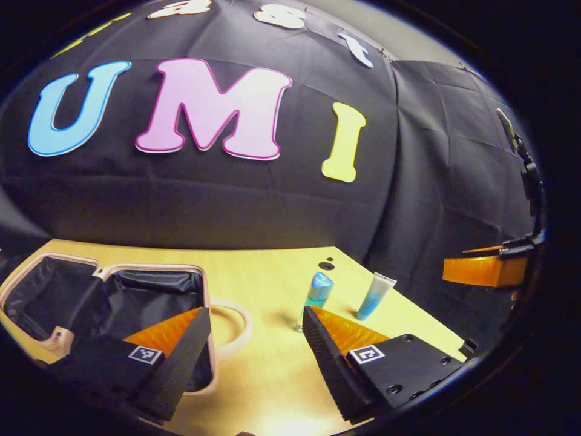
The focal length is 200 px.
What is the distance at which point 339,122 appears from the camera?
0.56 meters

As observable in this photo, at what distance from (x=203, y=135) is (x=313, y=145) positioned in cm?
31.1

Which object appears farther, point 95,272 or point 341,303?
point 341,303

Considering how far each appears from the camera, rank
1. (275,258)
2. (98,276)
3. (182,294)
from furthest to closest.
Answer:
1. (275,258)
2. (182,294)
3. (98,276)

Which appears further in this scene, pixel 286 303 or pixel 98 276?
pixel 286 303

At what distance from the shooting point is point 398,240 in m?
0.80

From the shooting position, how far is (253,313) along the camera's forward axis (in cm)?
34.0

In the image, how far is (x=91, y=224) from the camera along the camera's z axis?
324 millimetres

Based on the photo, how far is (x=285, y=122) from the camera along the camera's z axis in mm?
468

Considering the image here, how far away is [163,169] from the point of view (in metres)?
0.37

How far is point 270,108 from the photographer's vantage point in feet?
1.41

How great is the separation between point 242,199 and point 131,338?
1.535 feet

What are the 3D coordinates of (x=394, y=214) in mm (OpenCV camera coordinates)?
(486, -22, 811)

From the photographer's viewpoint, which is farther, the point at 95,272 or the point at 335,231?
the point at 335,231

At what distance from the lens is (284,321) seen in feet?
1.10

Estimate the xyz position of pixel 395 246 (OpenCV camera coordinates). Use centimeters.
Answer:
(50.0, 14.3, 81.0)

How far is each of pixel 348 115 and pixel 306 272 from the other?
59.9 cm

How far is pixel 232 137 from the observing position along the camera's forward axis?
0.42 meters

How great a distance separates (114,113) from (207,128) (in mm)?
256

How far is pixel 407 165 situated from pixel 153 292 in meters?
1.04

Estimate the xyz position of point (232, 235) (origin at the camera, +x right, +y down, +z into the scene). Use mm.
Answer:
(-168, 57, 540)

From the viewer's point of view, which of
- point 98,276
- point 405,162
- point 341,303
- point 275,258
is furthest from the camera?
point 405,162

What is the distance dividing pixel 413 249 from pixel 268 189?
2.339ft
